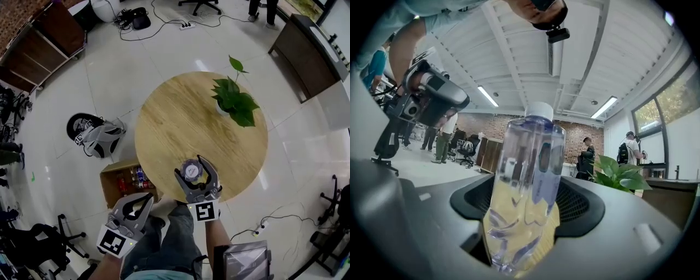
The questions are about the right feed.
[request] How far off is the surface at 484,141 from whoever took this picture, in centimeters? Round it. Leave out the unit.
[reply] 239
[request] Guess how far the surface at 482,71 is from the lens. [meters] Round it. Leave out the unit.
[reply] 2.03
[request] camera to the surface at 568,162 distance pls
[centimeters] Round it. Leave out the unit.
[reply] 287
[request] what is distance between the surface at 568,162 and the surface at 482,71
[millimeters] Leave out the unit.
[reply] 4328
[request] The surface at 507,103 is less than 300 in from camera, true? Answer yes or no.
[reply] yes
